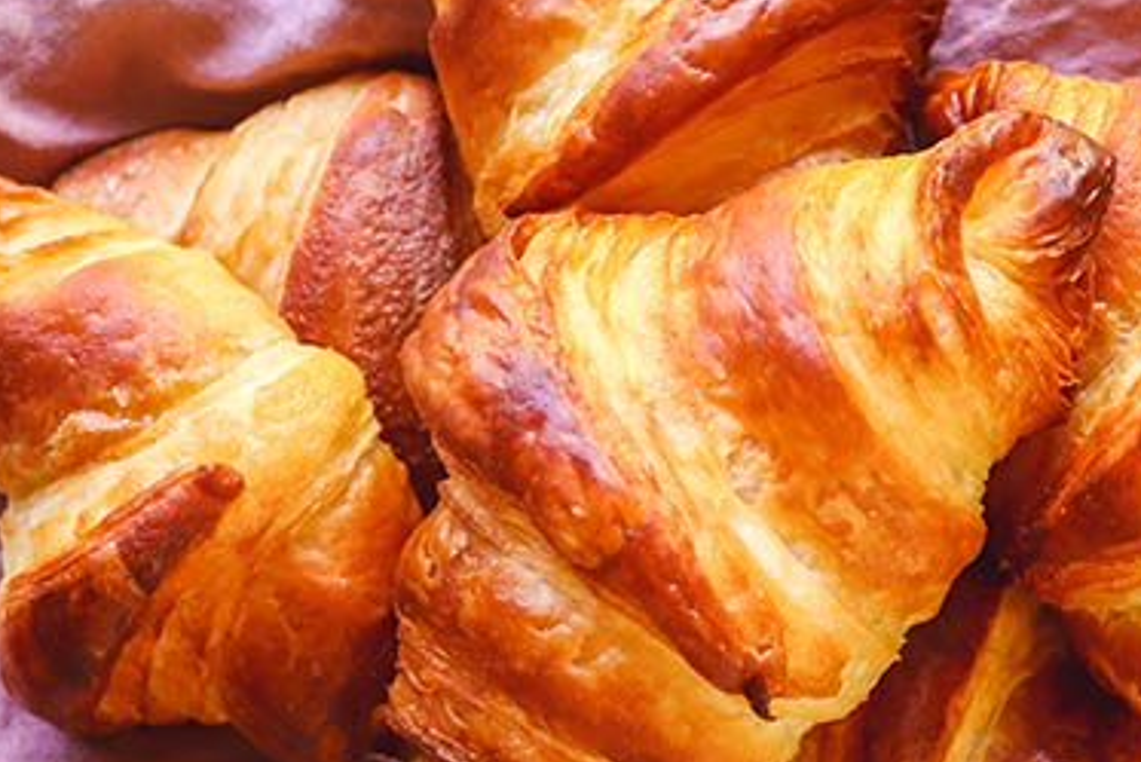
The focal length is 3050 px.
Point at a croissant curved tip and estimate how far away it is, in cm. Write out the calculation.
Position in the image: (99, 595)
Endpoints: (13, 696), (212, 466)
Size in the image = √((212 − 13)² + (696 − 466)²) = 304 px
Real size ≈ 5.0 cm
Depth = focal length × real size ÷ size in the image = 3050 × 5.0 ÷ 304 = 50.2 cm
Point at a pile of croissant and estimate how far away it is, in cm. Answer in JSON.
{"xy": [830, 445], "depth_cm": 47.2}
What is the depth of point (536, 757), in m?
0.49
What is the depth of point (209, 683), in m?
0.53
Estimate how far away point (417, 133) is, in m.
0.55
